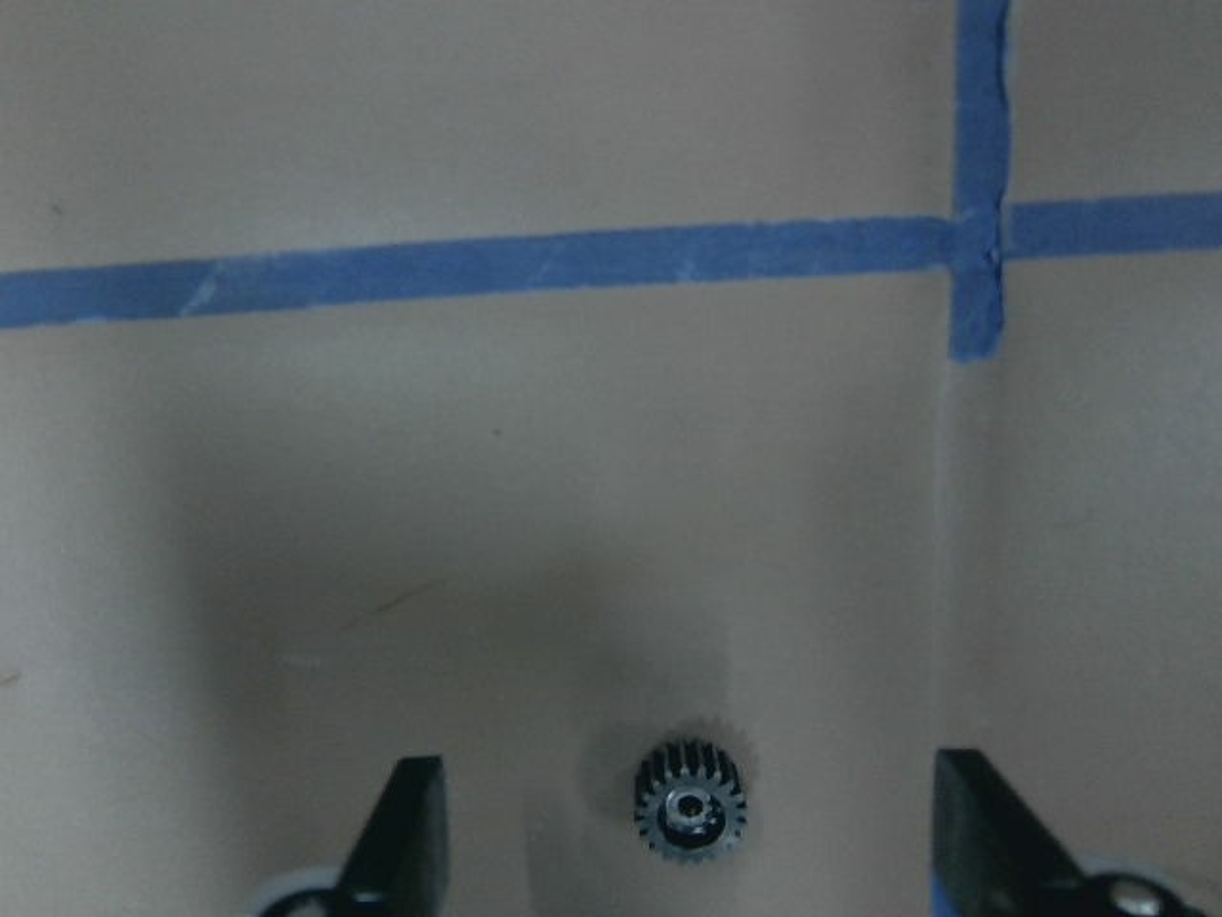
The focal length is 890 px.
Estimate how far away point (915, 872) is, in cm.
12.1
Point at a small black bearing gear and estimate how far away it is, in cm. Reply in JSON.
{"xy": [690, 801], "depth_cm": 17.8}
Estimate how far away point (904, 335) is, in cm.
16.3
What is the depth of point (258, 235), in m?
0.160
